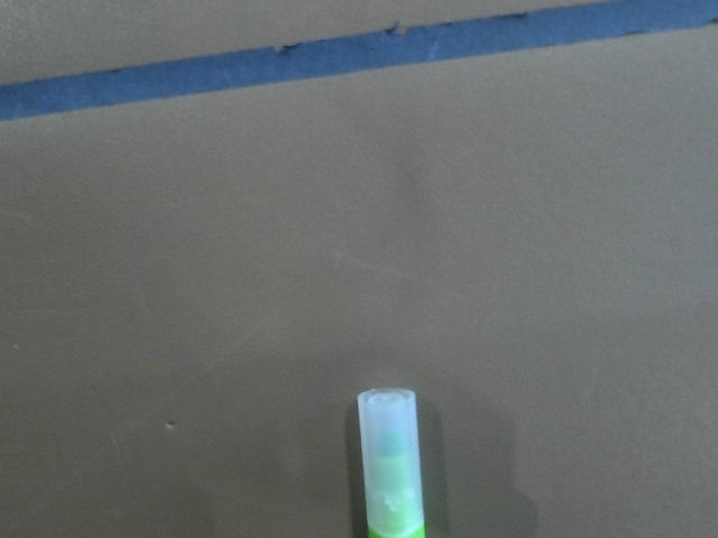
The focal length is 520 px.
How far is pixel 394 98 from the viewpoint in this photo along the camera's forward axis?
0.145 m

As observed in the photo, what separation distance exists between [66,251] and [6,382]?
0.141ft

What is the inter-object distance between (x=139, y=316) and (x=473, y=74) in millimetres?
116

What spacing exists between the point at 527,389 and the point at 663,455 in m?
0.043

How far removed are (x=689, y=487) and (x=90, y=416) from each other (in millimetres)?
174

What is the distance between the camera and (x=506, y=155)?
0.475 feet

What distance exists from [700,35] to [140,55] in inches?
6.10

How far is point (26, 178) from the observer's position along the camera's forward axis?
0.486 ft

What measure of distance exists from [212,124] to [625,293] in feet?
0.409

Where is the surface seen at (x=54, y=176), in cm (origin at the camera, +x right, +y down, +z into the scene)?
(-8.7, -2.7, 14.8)

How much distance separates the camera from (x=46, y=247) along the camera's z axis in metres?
0.149

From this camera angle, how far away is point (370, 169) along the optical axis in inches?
5.74

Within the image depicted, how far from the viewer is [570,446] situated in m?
0.148

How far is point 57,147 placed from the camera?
0.148 meters

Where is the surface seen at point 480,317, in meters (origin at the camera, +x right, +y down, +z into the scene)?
(0.034, 0.013, 0.147)

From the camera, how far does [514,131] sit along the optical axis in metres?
0.144

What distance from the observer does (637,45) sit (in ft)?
0.467

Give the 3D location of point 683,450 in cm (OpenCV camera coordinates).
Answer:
(9.2, 5.1, 14.8)
